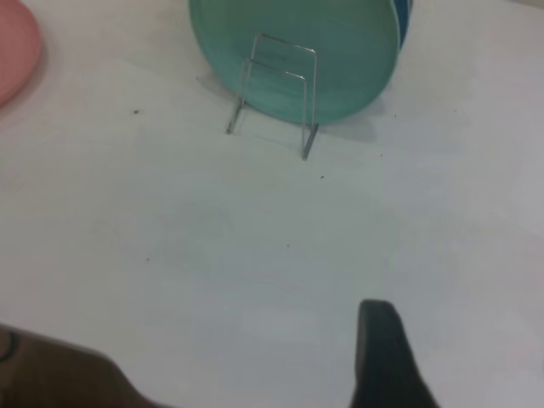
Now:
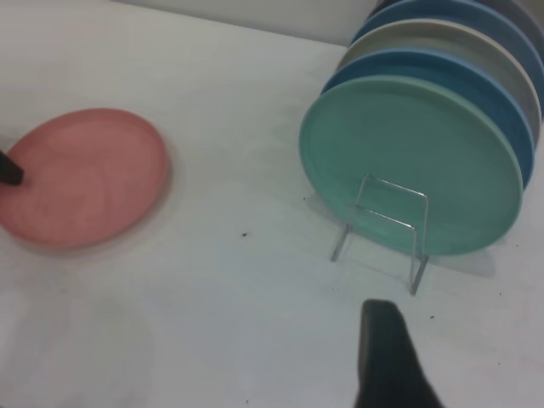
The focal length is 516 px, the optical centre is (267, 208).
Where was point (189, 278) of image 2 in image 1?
[78, 154]
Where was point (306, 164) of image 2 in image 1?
[197, 31]
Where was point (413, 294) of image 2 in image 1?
[305, 158]
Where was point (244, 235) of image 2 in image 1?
[134, 112]
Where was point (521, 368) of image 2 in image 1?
[400, 213]
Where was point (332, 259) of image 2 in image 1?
[228, 132]
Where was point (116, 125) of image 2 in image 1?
out of view
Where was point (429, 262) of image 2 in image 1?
[319, 131]
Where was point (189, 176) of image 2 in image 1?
[72, 57]
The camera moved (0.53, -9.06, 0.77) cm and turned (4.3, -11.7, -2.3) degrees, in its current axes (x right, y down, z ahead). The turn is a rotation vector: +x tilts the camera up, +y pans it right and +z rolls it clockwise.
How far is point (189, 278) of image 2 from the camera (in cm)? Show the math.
In image 1: (78, 154)
Lens distortion: small
With the camera's turn undone = (78, 154) rotated by (-4.3, 11.7, 2.3) degrees = (193, 190)
Parallax in y = 190 - 278 = -88 px
Pixels from centre = 190 - 208 = -18 px
Depth = (focal length * move down - pixels from centre * move ahead) / parallax = (516 * (-9.06) - (-18) * 0.77) / (-88) = (-4674.96 - (-13.86)) / (-88) = -4661.1 / (-88) = 53.0 cm
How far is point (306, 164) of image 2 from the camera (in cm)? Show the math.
In image 1: (197, 31)
Lens distortion: small
With the camera's turn undone = (197, 31) rotated by (-4.3, 11.7, 2.3) degrees = (309, 74)
Parallax in y = 74 - 164 = -90 px
Pixels from centre = 74 - 208 = -134 px
Depth = (focal length * move down - pixels from centre * move ahead) / parallax = (516 * (-9.06) - (-134) * 0.77) / (-90) = (-4674.96 - (-103.18)) / (-90) = -4571.78 / (-90) = 50.8 cm
